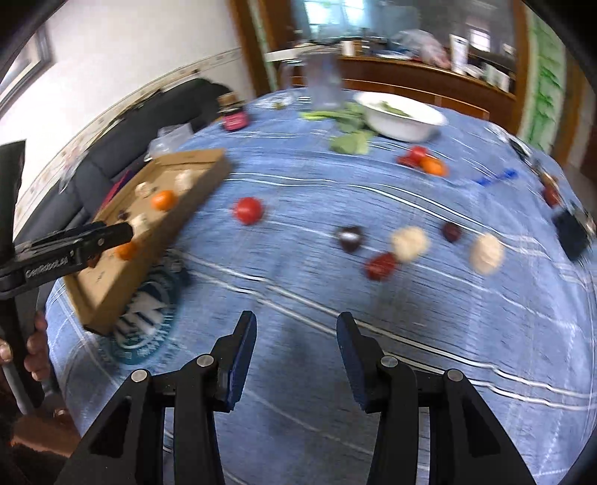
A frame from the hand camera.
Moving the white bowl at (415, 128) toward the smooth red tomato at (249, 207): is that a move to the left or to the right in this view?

left

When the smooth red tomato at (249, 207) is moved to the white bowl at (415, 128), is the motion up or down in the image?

up

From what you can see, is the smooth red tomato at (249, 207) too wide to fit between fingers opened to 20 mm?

yes

